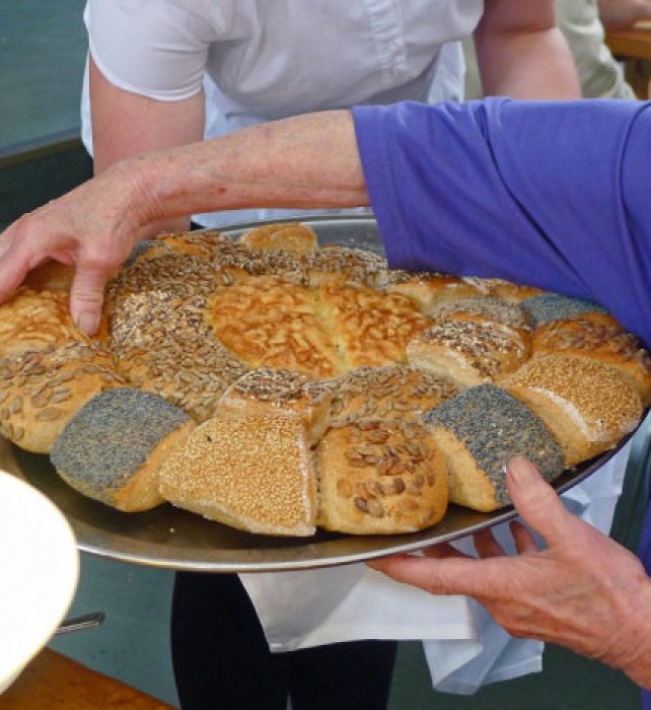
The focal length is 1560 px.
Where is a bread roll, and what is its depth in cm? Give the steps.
Location: (245, 475)
Endpoints: (164, 463), (314, 485)
Apparent size = sqrt((314 - 164)^2 + (485 - 463)^2) = 152 px
Actual size: about 9.5 cm
Distance from the camera = focal length * actual size / apparent size = 1560 * 9.5 / 152 = 97.5 cm
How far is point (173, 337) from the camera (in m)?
1.093
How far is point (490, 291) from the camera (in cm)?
117.8
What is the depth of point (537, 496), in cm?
95.1
